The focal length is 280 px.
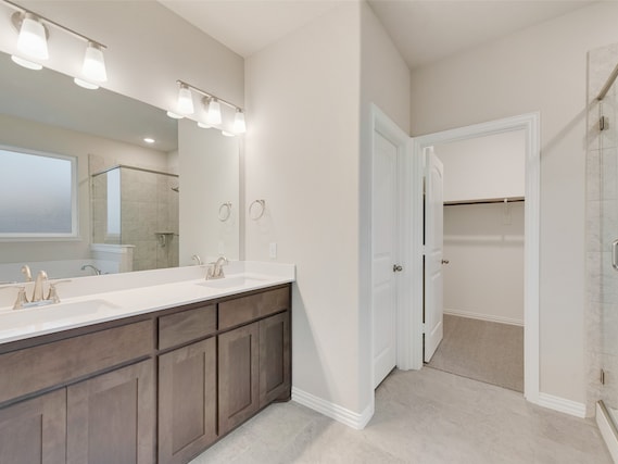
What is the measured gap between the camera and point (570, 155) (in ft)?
6.17

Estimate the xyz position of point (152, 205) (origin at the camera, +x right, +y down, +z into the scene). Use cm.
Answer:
(-107, -18, 192)

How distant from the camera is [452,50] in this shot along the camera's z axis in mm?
2326

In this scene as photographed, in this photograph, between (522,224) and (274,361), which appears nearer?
(274,361)

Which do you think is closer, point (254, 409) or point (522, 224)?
point (254, 409)

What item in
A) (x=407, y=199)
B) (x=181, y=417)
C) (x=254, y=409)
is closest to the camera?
(x=181, y=417)

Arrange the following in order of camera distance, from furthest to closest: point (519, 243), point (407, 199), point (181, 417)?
point (519, 243)
point (407, 199)
point (181, 417)

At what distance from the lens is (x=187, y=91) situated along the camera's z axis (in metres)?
1.96

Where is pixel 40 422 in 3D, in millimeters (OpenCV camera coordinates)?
(-977, 693, 1025)

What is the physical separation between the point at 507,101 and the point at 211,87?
229cm

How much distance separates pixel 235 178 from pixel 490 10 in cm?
221

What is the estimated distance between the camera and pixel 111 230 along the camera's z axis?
1712 millimetres

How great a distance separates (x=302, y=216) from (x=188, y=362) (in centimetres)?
112

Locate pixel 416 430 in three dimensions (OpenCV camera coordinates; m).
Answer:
(0.67, 1.25, 1.73)

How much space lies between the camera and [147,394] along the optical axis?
130cm

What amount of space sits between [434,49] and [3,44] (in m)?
2.77

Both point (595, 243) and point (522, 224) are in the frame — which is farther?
point (522, 224)

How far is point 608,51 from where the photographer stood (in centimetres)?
178

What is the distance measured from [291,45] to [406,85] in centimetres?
111

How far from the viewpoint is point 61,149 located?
155 cm

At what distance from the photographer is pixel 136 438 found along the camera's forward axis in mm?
1265

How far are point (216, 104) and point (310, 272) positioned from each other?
4.80ft

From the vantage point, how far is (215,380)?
157 cm
